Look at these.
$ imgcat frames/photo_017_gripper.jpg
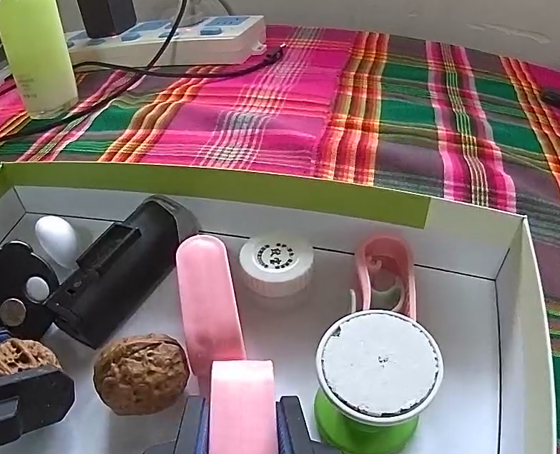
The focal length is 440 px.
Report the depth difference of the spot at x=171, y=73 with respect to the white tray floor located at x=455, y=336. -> ~7.9 inches
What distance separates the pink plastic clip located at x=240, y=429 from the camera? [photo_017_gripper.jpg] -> ~3.9 inches
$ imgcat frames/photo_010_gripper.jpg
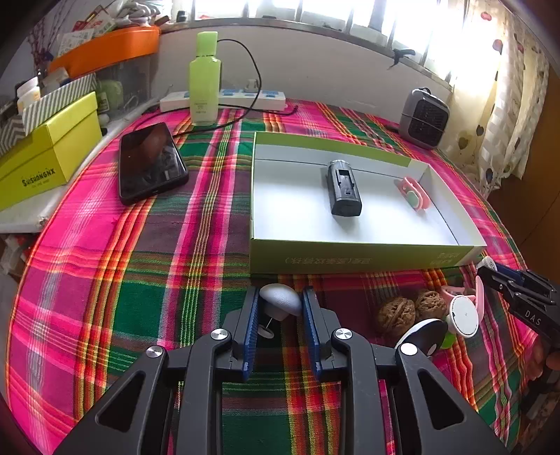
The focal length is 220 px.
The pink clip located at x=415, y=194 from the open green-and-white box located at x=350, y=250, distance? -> ~6.1 inches
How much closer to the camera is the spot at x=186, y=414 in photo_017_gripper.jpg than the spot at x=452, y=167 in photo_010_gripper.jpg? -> 10.8 inches
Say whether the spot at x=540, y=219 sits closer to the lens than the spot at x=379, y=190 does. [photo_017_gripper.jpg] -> nope
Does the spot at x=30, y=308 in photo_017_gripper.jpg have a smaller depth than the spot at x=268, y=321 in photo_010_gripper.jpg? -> nope
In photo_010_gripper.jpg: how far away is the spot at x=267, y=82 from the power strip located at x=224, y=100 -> ~8.7 inches
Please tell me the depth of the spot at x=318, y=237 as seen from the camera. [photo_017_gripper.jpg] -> ~6.8 inches
